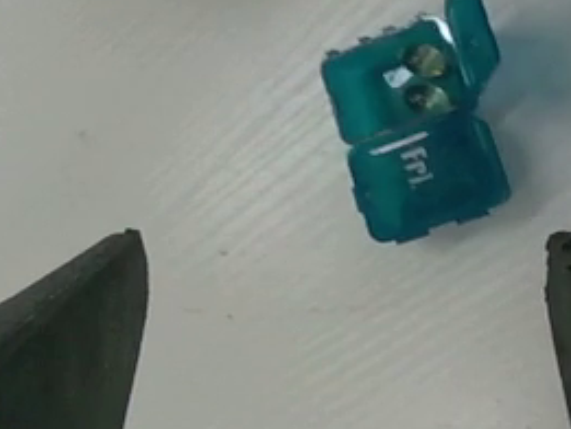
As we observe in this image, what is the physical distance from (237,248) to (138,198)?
0.04m

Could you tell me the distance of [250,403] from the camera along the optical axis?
0.921 feet

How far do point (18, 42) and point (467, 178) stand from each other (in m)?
0.18

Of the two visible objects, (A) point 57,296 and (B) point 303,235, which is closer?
(A) point 57,296

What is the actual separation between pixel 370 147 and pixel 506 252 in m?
0.05

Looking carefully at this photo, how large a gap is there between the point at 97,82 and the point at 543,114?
156 mm

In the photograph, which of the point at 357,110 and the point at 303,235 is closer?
the point at 357,110

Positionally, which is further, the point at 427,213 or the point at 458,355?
the point at 458,355

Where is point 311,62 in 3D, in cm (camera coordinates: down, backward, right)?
(-4.8, -26.8, 0.8)

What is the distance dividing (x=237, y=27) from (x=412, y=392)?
128 millimetres

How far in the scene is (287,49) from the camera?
27.2 cm

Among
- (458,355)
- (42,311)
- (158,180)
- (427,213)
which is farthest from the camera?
(158,180)

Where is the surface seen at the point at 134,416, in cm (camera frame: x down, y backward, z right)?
(6.8, -30.1, -5.1)

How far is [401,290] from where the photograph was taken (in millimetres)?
258

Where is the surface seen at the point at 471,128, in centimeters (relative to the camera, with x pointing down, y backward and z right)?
(-2.3, -22.4, 5.0)

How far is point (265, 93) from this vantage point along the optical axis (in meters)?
0.28

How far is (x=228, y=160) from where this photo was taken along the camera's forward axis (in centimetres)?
28.2

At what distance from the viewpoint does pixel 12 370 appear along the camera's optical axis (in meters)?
0.10

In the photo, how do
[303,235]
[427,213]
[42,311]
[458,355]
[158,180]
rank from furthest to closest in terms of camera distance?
[158,180] → [303,235] → [458,355] → [427,213] → [42,311]

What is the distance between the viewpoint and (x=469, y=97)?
0.747 feet

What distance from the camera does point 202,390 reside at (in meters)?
0.29

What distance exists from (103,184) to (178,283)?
45 millimetres

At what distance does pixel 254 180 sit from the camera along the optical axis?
0.913ft
